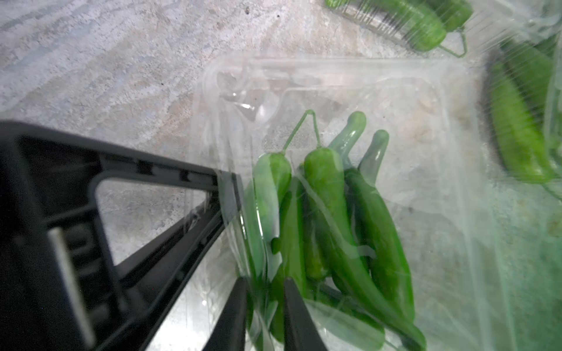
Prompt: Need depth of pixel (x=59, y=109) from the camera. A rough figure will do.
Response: Maybe 5 in.

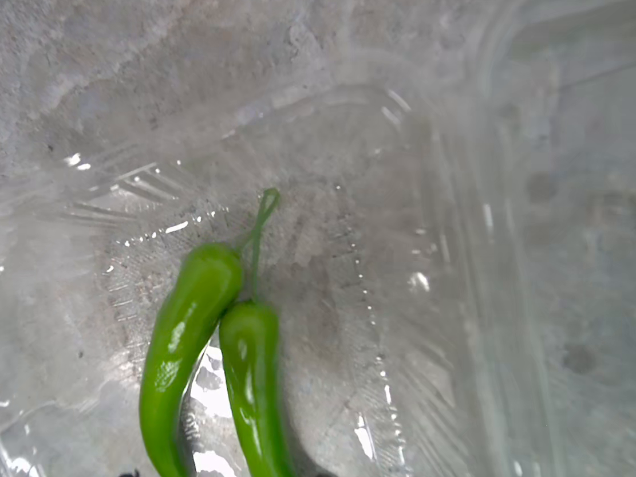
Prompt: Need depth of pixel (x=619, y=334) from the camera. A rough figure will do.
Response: Maybe 6 in.

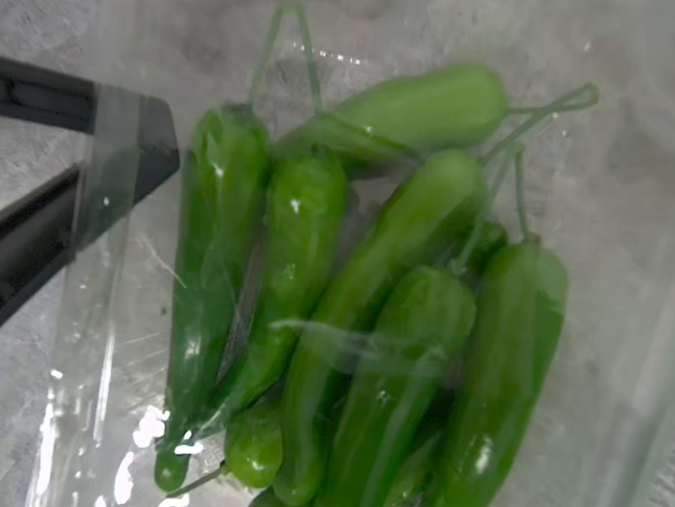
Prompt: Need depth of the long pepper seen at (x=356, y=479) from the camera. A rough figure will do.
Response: Maybe 5 in.

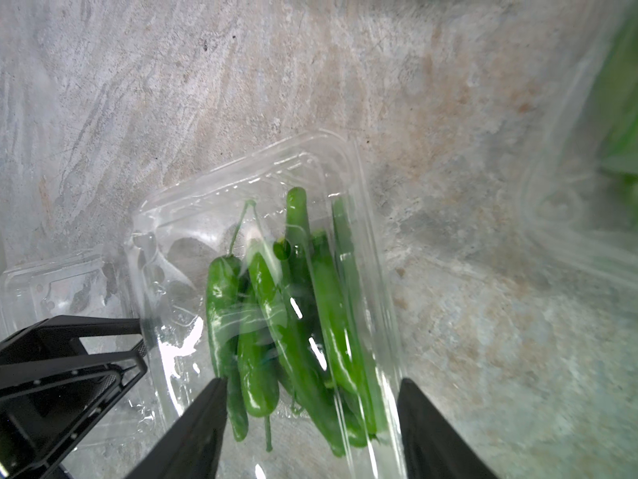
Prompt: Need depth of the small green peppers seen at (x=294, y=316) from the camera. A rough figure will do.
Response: Maybe 6 in.

